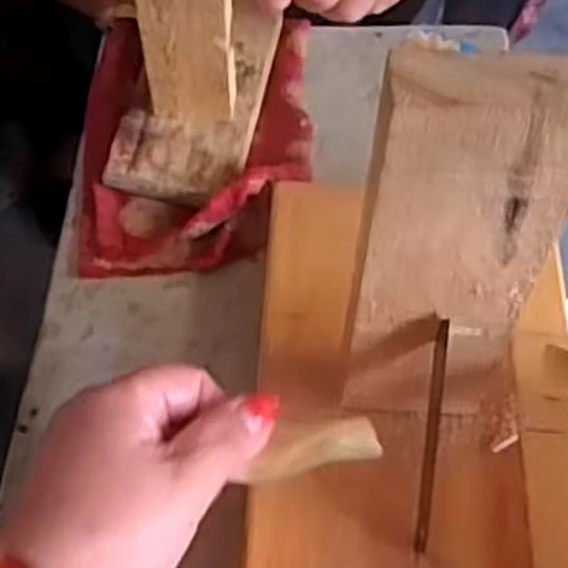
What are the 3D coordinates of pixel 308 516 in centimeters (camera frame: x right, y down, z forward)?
(0.9, 9.3, 36.1)

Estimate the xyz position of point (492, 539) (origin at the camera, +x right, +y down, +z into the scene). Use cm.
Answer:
(8.3, 10.2, 36.4)

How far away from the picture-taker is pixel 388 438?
0.386 meters

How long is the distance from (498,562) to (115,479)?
0.540 feet

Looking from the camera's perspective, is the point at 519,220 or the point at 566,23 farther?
the point at 566,23

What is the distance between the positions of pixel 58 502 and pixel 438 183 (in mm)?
151

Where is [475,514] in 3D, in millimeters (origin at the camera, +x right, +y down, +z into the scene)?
(77, 93, 369)

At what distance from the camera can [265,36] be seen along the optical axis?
1.694 feet

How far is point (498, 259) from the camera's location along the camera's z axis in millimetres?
286

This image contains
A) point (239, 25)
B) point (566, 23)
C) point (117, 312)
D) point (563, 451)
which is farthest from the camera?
point (566, 23)

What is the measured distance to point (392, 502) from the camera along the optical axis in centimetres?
36.9

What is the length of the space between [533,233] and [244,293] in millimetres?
205

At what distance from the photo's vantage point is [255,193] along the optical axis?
1.498ft

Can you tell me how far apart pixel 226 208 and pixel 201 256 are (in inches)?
1.09

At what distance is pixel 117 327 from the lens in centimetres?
44.0

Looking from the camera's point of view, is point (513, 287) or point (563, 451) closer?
point (513, 287)

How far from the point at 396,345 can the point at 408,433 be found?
0.215 ft

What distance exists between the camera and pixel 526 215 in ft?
0.873

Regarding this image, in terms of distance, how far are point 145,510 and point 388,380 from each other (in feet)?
0.410

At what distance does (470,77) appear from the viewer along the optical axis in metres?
0.231

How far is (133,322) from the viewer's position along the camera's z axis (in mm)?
441

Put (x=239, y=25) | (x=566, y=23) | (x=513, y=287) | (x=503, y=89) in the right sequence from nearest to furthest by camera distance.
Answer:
(x=503, y=89), (x=513, y=287), (x=239, y=25), (x=566, y=23)
